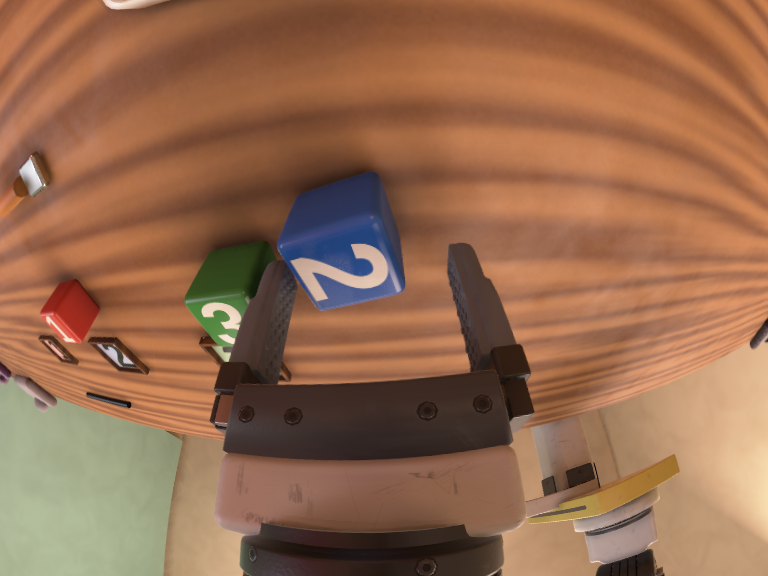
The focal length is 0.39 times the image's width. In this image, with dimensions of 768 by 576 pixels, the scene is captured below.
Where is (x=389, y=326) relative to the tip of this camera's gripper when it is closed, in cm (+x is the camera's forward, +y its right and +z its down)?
(6.8, 1.0, 3.6)

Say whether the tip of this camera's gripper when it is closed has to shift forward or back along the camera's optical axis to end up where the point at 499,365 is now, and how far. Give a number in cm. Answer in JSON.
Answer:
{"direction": "back", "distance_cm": 5.1}

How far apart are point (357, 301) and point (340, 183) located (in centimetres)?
5.0

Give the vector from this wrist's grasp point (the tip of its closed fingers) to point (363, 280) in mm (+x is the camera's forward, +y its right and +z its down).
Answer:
(-18, -1, 7)

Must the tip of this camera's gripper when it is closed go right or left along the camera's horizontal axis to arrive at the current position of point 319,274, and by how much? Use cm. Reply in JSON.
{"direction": "left", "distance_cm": 1.7}

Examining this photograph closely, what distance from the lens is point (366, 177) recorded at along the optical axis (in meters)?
0.12

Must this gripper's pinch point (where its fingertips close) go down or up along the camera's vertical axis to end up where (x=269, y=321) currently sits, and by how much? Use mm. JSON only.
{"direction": "down", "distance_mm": 22}

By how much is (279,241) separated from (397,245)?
47 mm

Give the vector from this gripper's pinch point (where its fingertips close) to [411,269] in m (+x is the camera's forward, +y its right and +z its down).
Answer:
(0.033, 0.022, 0.000)

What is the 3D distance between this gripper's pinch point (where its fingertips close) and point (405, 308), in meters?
0.06

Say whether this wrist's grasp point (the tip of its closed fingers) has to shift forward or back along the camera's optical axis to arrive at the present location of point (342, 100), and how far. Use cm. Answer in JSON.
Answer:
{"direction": "back", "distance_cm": 3.1}

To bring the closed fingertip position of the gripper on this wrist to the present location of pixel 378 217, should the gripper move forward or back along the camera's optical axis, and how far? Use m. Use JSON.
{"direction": "back", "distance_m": 0.035}

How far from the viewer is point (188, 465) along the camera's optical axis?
2943 mm

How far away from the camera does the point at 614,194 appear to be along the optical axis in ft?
0.41

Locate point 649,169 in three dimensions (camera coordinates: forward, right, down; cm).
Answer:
(11.1, 15.0, -6.7)

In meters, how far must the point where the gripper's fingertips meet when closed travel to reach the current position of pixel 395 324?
0.08

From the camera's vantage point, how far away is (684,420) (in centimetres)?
154.0

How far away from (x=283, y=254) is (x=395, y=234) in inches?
1.86

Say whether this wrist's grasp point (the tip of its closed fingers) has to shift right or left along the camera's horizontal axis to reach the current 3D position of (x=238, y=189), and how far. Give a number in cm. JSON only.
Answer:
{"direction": "left", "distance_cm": 6.1}

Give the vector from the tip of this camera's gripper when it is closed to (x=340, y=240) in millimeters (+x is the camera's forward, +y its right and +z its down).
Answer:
(-31, -8, -6)
